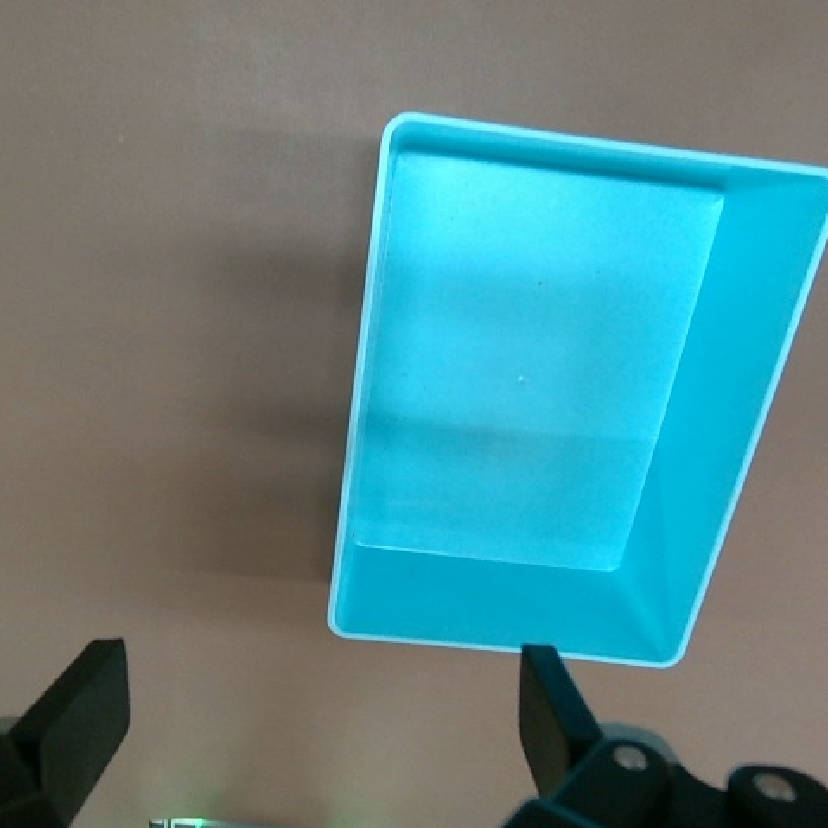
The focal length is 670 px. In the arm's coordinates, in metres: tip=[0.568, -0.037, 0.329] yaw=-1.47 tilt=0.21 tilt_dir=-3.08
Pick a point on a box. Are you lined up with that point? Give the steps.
Box: pixel (733, 434)
Where the gripper would land: (353, 392)
Gap right in the picture ≈ 0.231 m
Gap up in the picture ≈ -0.033 m
Picture right, in the arm's axes = (cos(yaw), sin(yaw)) = (cos(-1.47), sin(-1.47)) = (0.101, -0.995)
Picture up, in the arm's axes = (-sin(yaw), cos(yaw)) = (0.995, 0.101)
Move = gap right * picture right + gap up * picture up = 0.231 * (0.101, -0.995) + (-0.033) * (0.995, 0.101) = (-0.010, -0.233) m
Target = tip + move = (0.568, -0.037) + (-0.010, -0.233) = (0.558, -0.270) m
Distance to move = sqrt((-0.010)^2 + (-0.233)^2) = 0.233 m
Lined up (within 0.02 m)? 0.233 >= 0.02, so no
